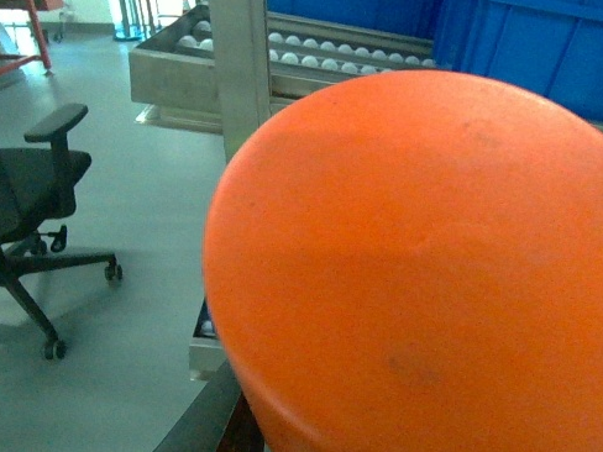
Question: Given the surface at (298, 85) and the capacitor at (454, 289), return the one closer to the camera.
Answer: the capacitor at (454, 289)

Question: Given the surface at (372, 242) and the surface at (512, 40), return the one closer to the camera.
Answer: the surface at (372, 242)

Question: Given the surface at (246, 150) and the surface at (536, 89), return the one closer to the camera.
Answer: the surface at (246, 150)

